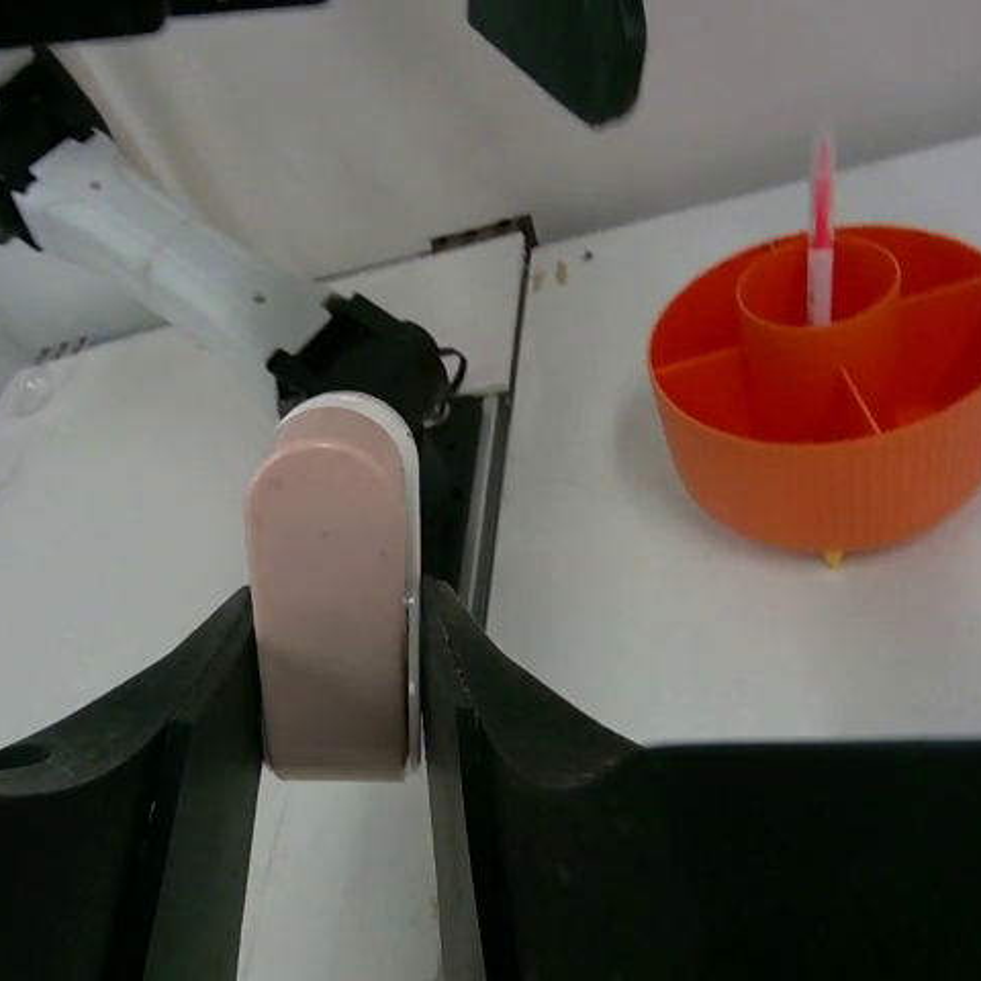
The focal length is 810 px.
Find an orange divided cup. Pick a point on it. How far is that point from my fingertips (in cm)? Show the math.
Where the fingertips would meet: at (347, 601), depth ≈ 14.9 cm
Orange divided cup: at (847, 434), depth ≈ 33.5 cm
Ahead = object depth - fingertip depth = 33.5 - 14.9 = 18.6 cm
Right of the fingertips ≈ 20.2 cm
Down from the fingertips ≈ -4.5 cm
Distance = √(ahead² + right² + down²) = √(18.6² + 20.2² + (-4.5)²) = 27.8 cm
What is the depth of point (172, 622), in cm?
54.6
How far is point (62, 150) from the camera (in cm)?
45.2
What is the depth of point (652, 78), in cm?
58.0
